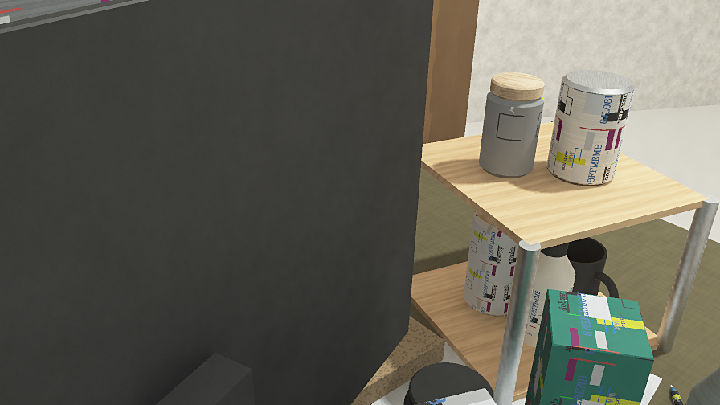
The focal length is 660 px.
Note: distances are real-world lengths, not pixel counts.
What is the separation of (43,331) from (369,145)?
26.1 centimetres

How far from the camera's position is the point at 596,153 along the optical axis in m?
0.693

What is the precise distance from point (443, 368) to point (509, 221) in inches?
6.16

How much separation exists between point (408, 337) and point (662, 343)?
1.005 feet

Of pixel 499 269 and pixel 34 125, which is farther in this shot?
pixel 499 269

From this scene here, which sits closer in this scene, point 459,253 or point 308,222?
point 308,222

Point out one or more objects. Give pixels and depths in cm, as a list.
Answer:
- jar (511, 124): 69.3 cm
- can (589, 127): 68.2 cm

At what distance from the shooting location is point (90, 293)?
0.268m

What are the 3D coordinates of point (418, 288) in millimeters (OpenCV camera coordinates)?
(77, 115, 873)

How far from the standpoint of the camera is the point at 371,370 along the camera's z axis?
0.582 meters

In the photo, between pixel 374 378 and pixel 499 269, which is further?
pixel 499 269

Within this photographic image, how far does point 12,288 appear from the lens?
0.771 ft

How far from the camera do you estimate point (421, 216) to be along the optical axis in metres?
1.062

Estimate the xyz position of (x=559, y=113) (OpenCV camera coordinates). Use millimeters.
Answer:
(214, -95, 706)

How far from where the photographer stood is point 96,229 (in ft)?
0.860

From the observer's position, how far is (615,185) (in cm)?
72.1

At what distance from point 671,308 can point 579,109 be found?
268 mm

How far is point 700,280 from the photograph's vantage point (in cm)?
92.1
